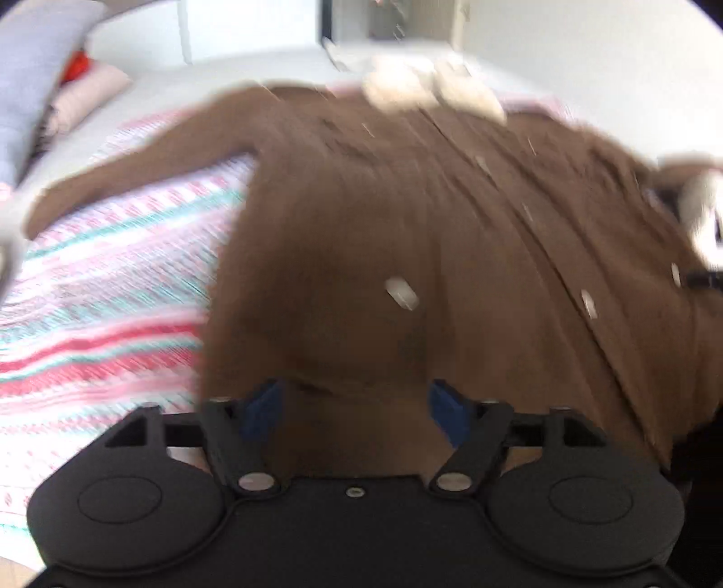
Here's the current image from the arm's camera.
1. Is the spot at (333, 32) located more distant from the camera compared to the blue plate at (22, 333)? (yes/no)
No blue plate in view, so I can't say.
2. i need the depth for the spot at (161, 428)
about 79 millimeters
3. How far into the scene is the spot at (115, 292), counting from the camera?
about 215 millimeters
